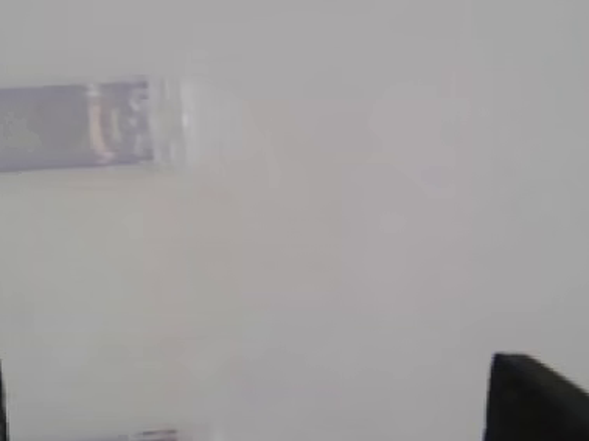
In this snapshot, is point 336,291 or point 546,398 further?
point 336,291

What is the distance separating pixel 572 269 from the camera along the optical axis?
33.5cm

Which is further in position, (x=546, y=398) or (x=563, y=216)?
(x=563, y=216)

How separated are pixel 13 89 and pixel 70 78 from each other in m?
0.023

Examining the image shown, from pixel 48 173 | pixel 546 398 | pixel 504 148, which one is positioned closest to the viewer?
pixel 546 398

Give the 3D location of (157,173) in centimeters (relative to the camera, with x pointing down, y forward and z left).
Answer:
(-2.0, 31.2, 5.7)

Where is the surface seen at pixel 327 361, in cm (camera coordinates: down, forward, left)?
(6.0, 32.2, -1.4)

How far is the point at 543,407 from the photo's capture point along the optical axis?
10.3 centimetres

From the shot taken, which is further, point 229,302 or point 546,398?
point 229,302

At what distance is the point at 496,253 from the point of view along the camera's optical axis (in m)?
0.331

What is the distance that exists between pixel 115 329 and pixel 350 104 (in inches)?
5.36

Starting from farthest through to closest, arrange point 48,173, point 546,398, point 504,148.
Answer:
1. point 504,148
2. point 48,173
3. point 546,398

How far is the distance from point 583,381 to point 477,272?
0.067 meters

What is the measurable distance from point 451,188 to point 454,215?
0.037ft

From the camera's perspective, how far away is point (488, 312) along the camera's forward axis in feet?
1.085

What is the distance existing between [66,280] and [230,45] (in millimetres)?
118

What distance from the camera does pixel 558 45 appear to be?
13.11 inches

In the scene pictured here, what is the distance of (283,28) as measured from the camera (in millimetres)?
318

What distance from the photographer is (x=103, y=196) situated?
0.309m

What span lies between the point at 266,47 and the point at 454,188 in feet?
0.325

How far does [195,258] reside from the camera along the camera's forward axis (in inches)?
12.38

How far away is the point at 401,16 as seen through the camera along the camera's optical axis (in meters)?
0.324

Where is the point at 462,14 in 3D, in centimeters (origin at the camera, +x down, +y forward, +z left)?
(-8.6, 32.8, -7.0)
